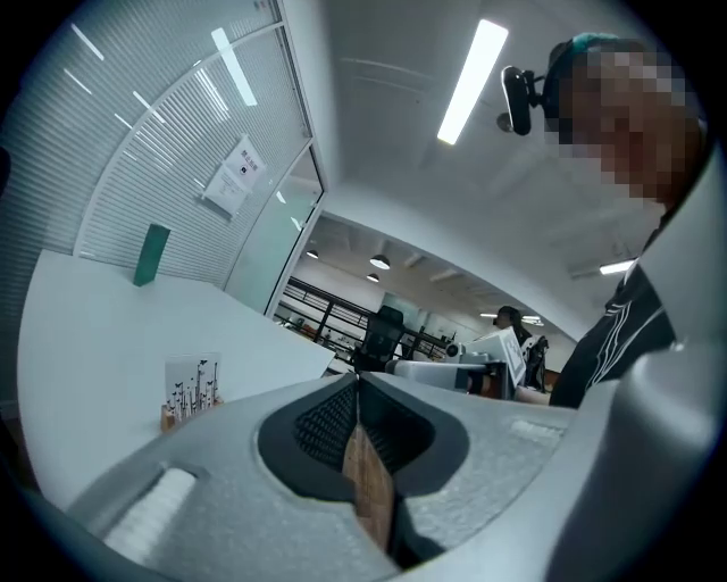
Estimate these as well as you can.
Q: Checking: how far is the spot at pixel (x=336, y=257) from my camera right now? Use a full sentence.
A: Along the camera's viewing axis, the spot at pixel (x=336, y=257) is 4493 mm out.
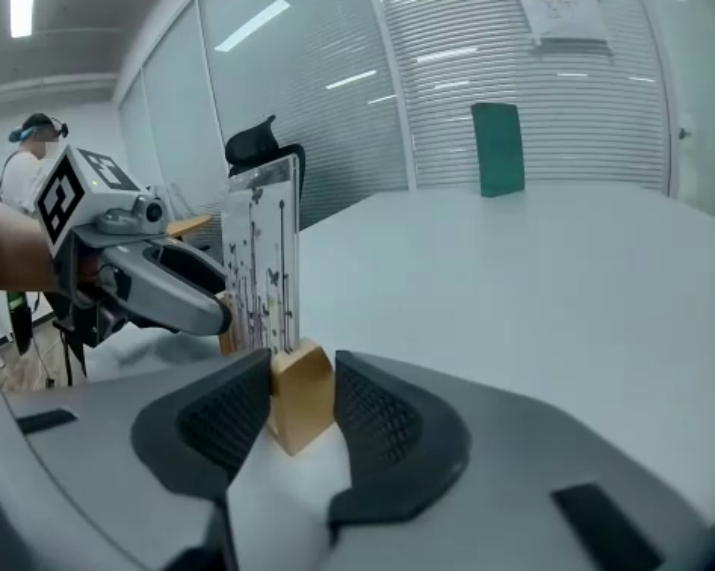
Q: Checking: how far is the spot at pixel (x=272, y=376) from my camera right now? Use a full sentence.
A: Along the camera's viewing axis, the spot at pixel (x=272, y=376) is 113 mm out.
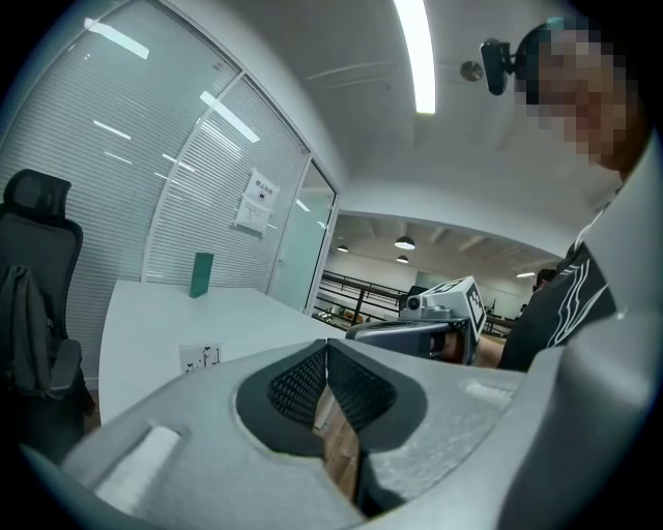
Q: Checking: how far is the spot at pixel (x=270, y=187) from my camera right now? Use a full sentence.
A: Along the camera's viewing axis, the spot at pixel (x=270, y=187) is 1313 mm out.
